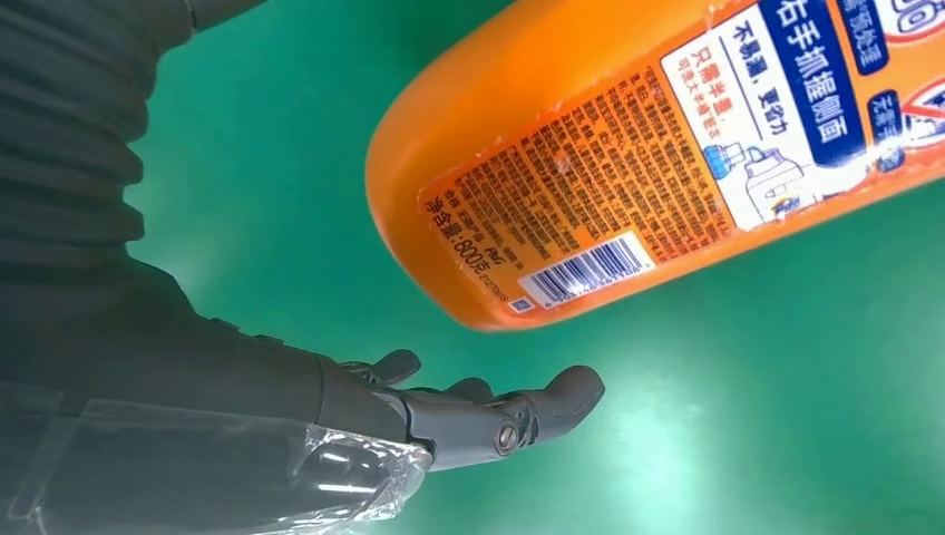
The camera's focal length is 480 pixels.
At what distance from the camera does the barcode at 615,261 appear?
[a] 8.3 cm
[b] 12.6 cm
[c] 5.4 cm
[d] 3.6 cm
b
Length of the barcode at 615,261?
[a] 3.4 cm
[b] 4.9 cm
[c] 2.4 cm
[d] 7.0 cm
a
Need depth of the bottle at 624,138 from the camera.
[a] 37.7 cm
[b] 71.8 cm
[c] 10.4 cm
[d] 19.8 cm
c
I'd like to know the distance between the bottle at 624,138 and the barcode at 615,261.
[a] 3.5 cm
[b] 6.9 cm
a
